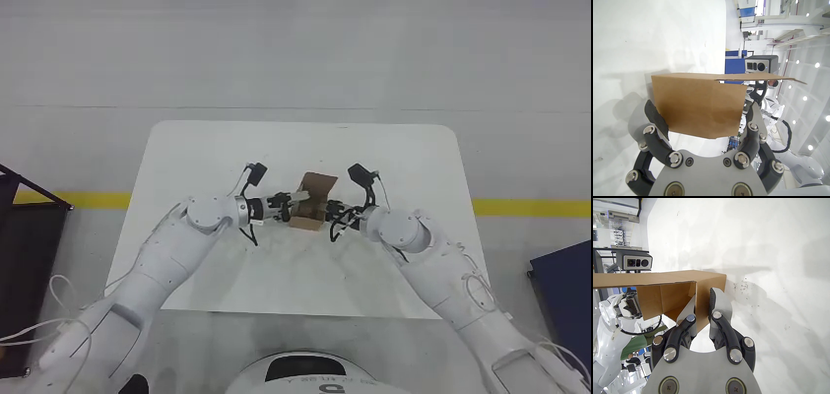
<question>From the camera's viewpoint, is the carton located at [700, 105] closer in than the spot at pixel [777, 43]?
(A) Yes
(B) No</question>
<answer>A</answer>
<question>Find the distance between the white table located at [648, 36] and the camera.
(A) 11 cm
(B) 22 cm
(C) 44 cm</question>
<answer>A</answer>
<question>I want the one farther from the camera, the spot at pixel [647, 165] or the spot at pixel [692, 80].
(A) the spot at pixel [692, 80]
(B) the spot at pixel [647, 165]</question>
<answer>A</answer>
<question>Tell me the distance between the camera and the spot at pixel [690, 123].
(A) 6 cm
(B) 24 cm
(C) 3 cm
(D) 12 cm</question>
<answer>D</answer>
<question>I want the one farther from the camera, the spot at pixel [633, 93] or the spot at pixel [736, 60].
(A) the spot at pixel [736, 60]
(B) the spot at pixel [633, 93]</question>
<answer>A</answer>
